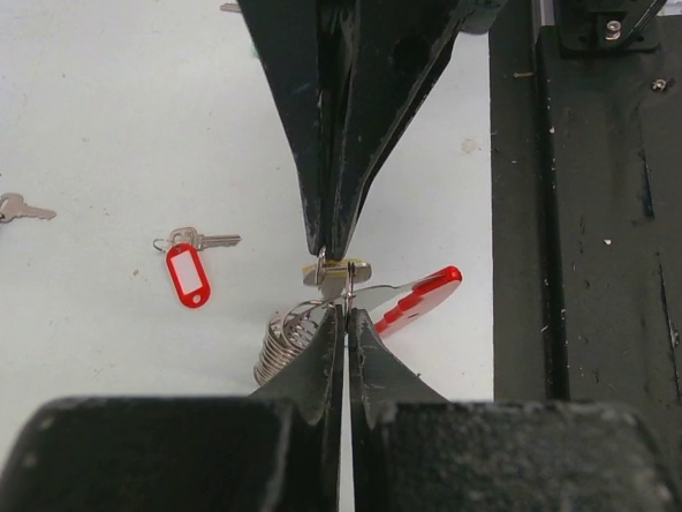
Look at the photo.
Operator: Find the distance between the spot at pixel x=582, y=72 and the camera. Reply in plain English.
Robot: Roughly 33.5 cm from the viewpoint.
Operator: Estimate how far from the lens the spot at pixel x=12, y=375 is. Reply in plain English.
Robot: Around 30.8 cm.
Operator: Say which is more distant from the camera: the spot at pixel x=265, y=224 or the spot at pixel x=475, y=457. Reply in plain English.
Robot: The more distant is the spot at pixel x=265, y=224.
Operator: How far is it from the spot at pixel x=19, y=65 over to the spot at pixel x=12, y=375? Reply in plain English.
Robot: Around 28.4 cm.
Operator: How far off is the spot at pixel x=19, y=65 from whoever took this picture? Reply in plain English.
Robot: About 41.5 cm.
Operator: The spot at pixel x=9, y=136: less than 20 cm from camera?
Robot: No
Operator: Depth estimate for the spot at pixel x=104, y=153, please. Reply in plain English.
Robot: Maybe 36.6 cm.
